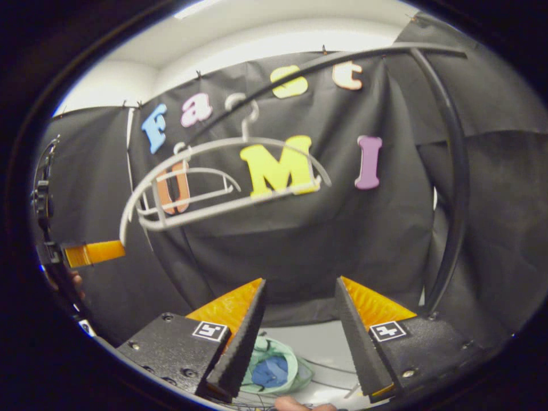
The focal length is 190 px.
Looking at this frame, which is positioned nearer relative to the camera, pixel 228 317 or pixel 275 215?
pixel 228 317

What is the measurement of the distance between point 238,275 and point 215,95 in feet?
3.006

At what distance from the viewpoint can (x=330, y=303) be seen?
0.858 m

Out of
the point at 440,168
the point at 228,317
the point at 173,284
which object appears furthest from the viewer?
the point at 173,284

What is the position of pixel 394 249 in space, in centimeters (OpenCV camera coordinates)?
(55.7, 23.7, 69.5)

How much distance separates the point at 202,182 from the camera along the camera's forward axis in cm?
69.8

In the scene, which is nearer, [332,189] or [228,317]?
[228,317]

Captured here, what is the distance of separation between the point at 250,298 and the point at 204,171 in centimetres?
67.0

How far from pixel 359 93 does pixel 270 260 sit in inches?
36.97

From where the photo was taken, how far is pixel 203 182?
69.9cm

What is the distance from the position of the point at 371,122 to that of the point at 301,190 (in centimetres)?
44.8

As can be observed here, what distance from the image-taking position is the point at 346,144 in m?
0.651

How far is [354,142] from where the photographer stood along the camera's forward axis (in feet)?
2.077

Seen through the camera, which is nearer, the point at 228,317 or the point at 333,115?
the point at 228,317

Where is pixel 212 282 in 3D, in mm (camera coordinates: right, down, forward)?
(-295, 391, 729)

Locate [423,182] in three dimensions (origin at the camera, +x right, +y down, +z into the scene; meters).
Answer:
(0.630, -0.120, 0.577)

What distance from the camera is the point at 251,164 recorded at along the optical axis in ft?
2.315

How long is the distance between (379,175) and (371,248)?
0.382 metres

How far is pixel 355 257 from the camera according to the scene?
0.775 m

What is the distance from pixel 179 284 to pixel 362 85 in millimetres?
1339

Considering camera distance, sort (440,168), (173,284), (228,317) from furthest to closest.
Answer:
(173,284) > (440,168) > (228,317)

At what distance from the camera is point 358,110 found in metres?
0.619

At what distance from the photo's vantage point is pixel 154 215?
0.678 m
